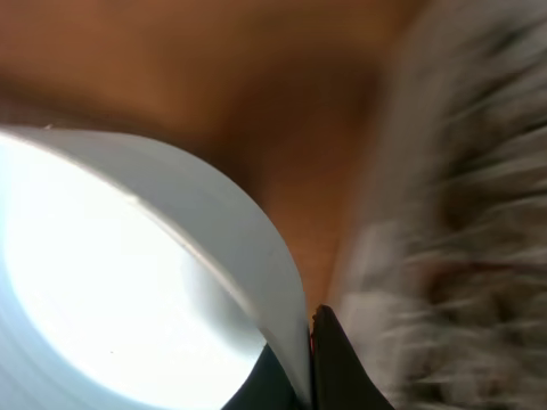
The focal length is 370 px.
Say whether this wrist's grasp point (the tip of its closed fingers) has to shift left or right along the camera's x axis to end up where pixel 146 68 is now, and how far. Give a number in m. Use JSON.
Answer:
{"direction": "left", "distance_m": 0.100}

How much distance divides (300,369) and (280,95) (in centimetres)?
24.5

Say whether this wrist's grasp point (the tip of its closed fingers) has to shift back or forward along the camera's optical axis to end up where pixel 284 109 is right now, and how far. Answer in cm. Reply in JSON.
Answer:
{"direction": "forward", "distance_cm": 18.8}

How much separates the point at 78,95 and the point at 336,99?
19.0 centimetres

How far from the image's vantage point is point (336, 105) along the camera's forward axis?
0.938 feet

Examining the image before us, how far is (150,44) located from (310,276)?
20.9cm

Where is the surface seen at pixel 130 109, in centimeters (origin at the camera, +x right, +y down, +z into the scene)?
(-10.3, -6.9, 27.6)

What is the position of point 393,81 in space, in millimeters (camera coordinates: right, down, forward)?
(97, -100, 291)

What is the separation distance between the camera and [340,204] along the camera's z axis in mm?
280

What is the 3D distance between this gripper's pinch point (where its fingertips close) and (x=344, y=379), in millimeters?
33

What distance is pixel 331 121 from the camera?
0.285 m

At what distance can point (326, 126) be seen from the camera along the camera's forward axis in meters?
0.284

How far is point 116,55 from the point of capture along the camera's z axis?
10.96 inches

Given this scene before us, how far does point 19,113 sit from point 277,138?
0.179 metres

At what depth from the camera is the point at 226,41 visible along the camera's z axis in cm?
28.4

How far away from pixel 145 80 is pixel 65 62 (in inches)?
2.25

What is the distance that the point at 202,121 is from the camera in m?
0.278

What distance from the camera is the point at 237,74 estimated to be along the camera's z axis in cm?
28.2

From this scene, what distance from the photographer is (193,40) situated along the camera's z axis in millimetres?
283

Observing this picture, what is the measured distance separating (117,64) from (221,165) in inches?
4.18

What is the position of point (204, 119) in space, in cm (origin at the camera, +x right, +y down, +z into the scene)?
(-5.0, -6.4, 27.8)

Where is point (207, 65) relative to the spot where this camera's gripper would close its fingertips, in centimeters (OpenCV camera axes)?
(-5.5, -14.0, 18.7)
